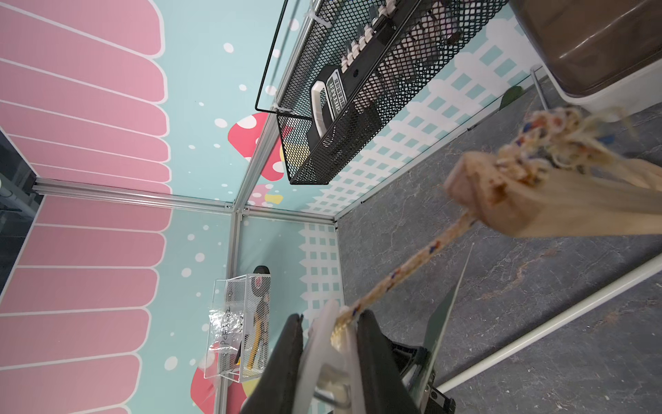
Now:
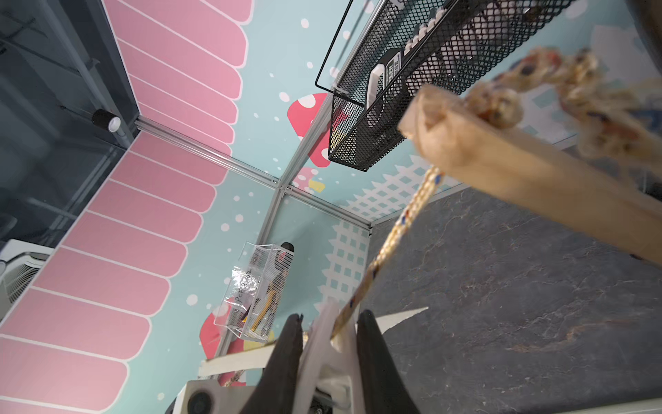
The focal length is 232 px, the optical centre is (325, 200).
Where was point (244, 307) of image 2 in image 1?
[234, 348]
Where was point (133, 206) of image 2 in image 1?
[63, 288]
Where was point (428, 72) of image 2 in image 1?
[371, 91]
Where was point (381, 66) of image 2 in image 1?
[320, 83]
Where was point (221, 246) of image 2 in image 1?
[189, 294]
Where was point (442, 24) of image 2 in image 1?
[374, 44]
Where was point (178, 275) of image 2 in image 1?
[146, 345]
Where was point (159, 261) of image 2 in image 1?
[118, 338]
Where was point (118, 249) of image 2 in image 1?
[59, 345]
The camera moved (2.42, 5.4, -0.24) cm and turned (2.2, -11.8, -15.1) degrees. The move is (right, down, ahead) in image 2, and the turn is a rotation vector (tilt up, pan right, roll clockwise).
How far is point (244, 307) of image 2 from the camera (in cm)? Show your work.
Match in image 1: (234, 348)
Lens distortion: small, but non-square pixels can throw off triangulation
Estimated depth ≈ 70.1 cm
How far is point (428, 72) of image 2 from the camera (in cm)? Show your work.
Match in image 1: (371, 91)
Lens distortion: small, but non-square pixels can throw off triangulation
Estimated depth ≈ 29.2 cm
